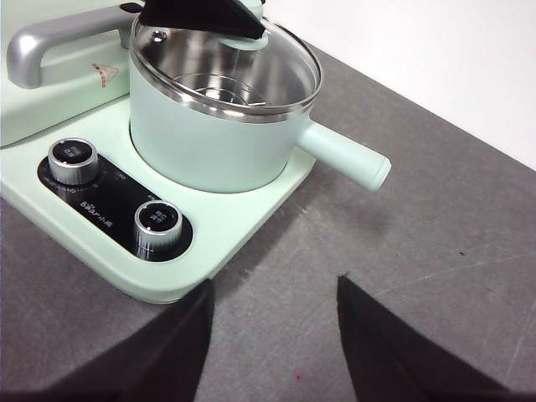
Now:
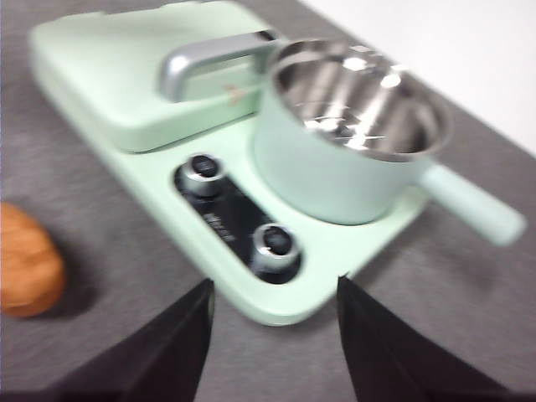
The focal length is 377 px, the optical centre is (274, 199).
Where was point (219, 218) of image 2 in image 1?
[93, 205]
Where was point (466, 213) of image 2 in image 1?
[341, 165]
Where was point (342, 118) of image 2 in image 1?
[222, 88]
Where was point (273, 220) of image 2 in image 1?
[158, 199]
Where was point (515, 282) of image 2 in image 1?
[406, 223]
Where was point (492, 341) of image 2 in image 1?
[386, 278]
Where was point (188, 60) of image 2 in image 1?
[39, 40]
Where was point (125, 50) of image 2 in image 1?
out of view
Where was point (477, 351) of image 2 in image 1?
[374, 290]
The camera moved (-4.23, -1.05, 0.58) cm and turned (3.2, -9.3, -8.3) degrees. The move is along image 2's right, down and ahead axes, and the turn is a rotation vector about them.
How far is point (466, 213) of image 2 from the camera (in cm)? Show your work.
Same point in image 1: (341, 165)
Lens distortion: small
With the camera's turn undone = (341, 165) rotated by (-3.2, 9.3, 8.3) degrees = (409, 200)
Disparity in x = 409 - 466 = -57 px
Pixels from centre = 409 - 274 = 135 px
Depth = (focal length · move right - pixels from centre · move ahead) / disparity = (377 · (-4.23) - 135 · 0.58) / (-57) = (-1594.71 - 78.3) / (-57) = -1673.01 / (-57) = 29.4 cm
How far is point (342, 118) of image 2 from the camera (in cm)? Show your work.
Same point in image 1: (222, 88)
Lens distortion: small
With the camera's turn undone = (222, 88) rotated by (-3.2, 9.3, 8.3) degrees = (298, 109)
Disparity in x = 298 - 342 = -44 px
Pixels from centre = 298 - 274 = 24 px
Depth = (focal length · move right - pixels from centre · move ahead) / disparity = (377 · (-4.23) - 24 · 0.58) / (-44) = (-1594.71 - 13.92) / (-44) = -1608.63 / (-44) = 36.6 cm
